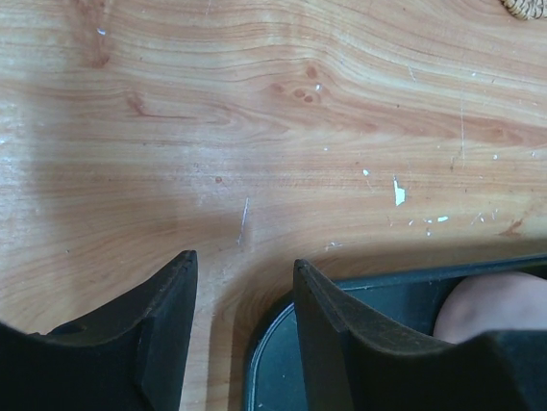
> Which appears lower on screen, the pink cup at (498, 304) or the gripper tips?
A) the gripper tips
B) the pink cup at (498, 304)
B)
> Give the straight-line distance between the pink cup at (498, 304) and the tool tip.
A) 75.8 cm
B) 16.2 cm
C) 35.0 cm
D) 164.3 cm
B)
